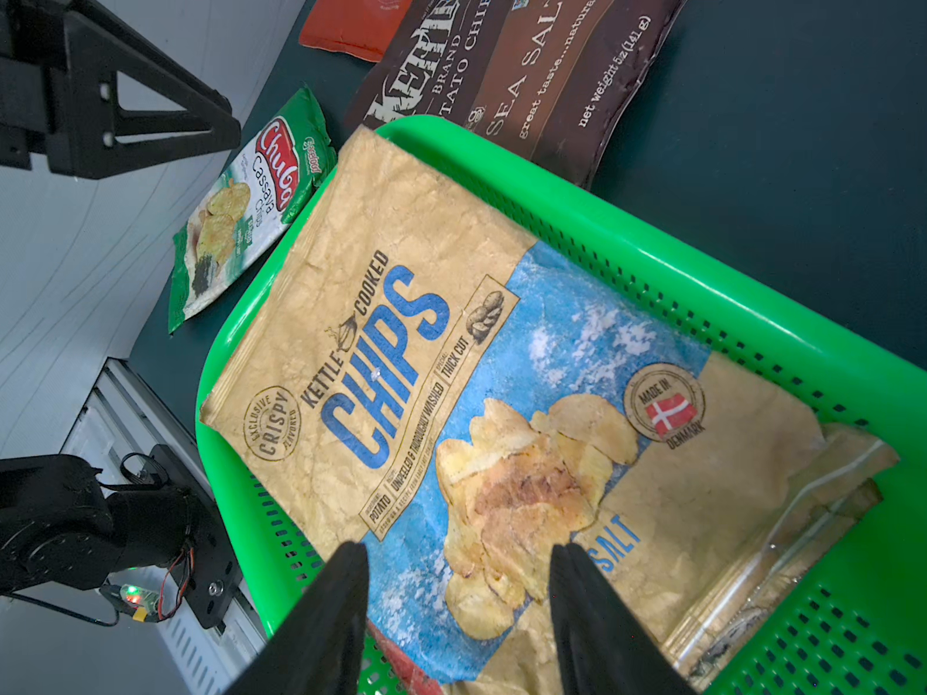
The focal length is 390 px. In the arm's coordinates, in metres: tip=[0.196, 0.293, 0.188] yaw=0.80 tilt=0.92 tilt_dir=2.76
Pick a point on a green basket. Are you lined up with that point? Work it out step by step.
Green basket: pixel (880, 630)
Going straight down, the gripper lands at: (579, 528)
Offset right in the image ≈ 0.114 m
Offset up in the image ≈ -0.027 m
Image right, in the arm's axes = (cos(yaw), sin(yaw)) = (cos(0.80), sin(0.80)) = (0.697, 0.717)
Image up, in the arm's axes = (-sin(yaw), cos(yaw)) = (-0.717, 0.697)
Move = offset right × image right + offset up × image up = 0.114 × (0.697, 0.717) + (-0.027) × (-0.717, 0.697) = (0.099, 0.063) m
New position = tip + move = (0.196, 0.293) + (0.099, 0.063) = (0.295, 0.356) m
Length of the move = √(0.099² + 0.063²) = 0.117 m
Lined up (within 0.02 m)? 0.117 ≥ 0.02, so no
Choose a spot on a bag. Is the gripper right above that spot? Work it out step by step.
Bag: pixel (463, 410)
Going straight down, the gripper lands at: (579, 528)
Offset right in the image ≈ -0.039 m
Offset up in the image ≈ 0.056 m
Image right, in the arm's axes = (cos(yaw), sin(yaw)) = (cos(0.80), sin(0.80)) = (0.697, 0.717)
Image up, in the arm's axes = (-sin(yaw), cos(yaw)) = (-0.717, 0.697)
Move = offset right × image right + offset up × image up = -0.039 × (0.697, 0.717) + 0.056 × (-0.717, 0.697) = (-0.067, 0.011) m
New position = tip + move = (0.196, 0.293) + (-0.067, 0.011) = (0.129, 0.304) m
Length of the move = √((-0.067)² + 0.011²) = 0.068 m
Lined up (within 0.02 m)? 0.068 ≥ 0.02, so no
